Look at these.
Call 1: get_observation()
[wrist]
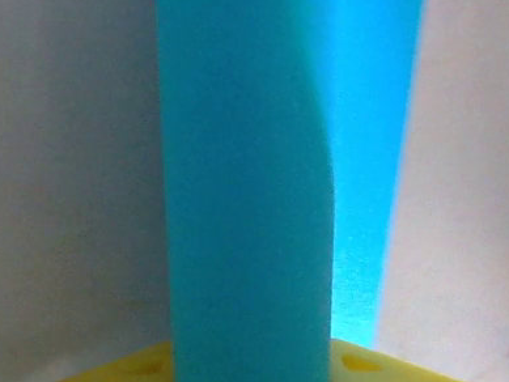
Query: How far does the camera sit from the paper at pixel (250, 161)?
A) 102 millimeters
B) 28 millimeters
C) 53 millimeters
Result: C
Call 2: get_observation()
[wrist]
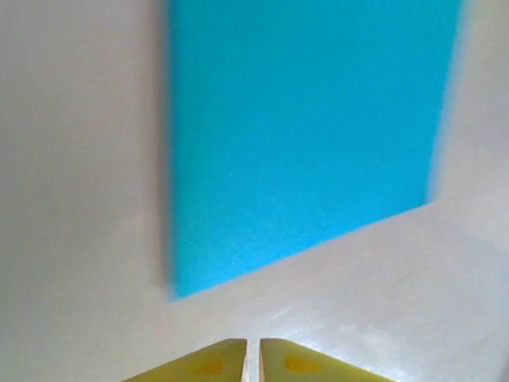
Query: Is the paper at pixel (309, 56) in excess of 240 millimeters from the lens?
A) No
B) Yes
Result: A
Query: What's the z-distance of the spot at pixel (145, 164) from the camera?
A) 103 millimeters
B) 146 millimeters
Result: A
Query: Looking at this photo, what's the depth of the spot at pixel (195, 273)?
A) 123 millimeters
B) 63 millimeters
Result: A
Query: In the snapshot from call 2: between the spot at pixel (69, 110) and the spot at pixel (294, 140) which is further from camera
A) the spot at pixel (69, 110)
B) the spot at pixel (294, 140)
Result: B
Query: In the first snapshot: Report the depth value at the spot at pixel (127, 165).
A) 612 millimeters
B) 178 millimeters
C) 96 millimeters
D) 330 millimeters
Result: C
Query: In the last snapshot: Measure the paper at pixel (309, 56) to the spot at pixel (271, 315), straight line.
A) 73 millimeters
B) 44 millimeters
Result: A
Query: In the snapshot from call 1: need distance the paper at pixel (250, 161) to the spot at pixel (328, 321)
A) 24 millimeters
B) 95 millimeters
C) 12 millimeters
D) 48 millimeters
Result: A
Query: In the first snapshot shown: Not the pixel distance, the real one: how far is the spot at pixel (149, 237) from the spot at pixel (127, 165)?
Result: 16 millimeters
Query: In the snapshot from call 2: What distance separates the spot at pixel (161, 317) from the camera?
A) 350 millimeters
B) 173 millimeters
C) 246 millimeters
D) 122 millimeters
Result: D
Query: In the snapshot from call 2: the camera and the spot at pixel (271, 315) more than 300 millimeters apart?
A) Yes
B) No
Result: B
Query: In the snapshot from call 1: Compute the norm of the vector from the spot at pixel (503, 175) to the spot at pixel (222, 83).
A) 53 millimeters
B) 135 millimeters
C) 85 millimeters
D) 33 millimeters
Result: B
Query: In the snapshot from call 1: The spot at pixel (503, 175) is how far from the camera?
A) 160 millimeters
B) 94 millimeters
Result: A
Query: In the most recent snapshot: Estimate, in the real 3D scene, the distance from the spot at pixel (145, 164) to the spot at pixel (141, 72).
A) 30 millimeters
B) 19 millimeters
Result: B
